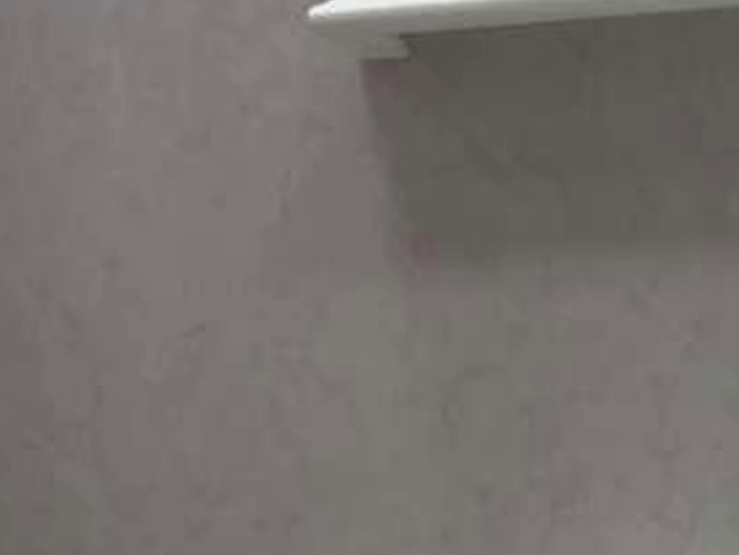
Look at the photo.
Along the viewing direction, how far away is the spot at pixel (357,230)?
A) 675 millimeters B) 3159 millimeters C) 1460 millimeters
A)

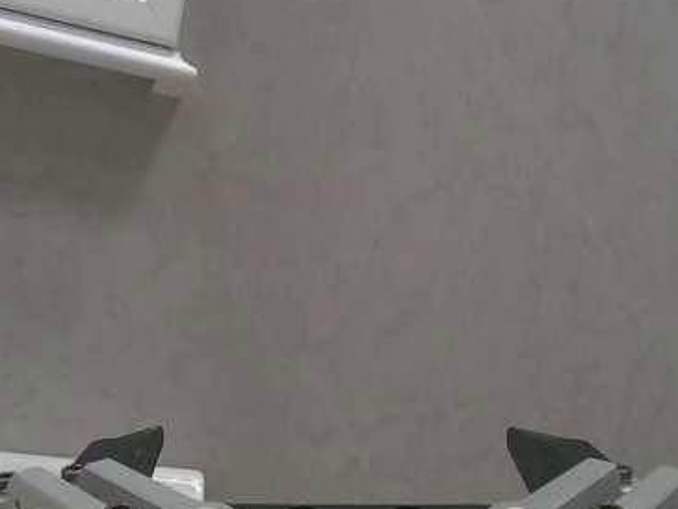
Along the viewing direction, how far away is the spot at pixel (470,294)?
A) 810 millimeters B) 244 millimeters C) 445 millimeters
A)

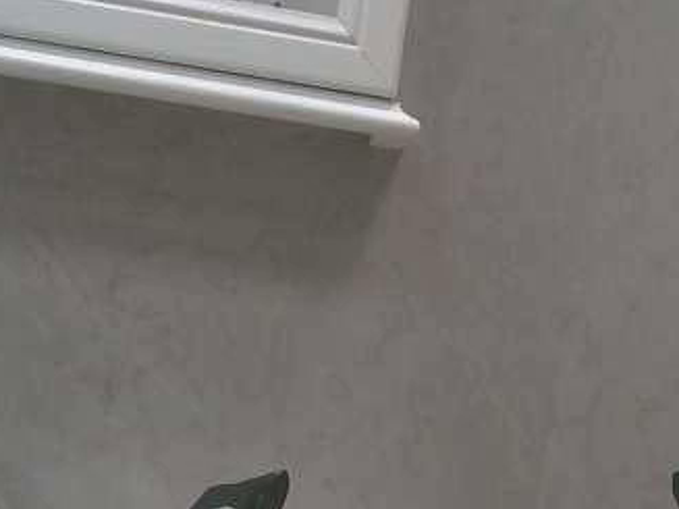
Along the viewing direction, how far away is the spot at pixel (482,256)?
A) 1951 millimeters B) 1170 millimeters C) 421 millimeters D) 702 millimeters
D)

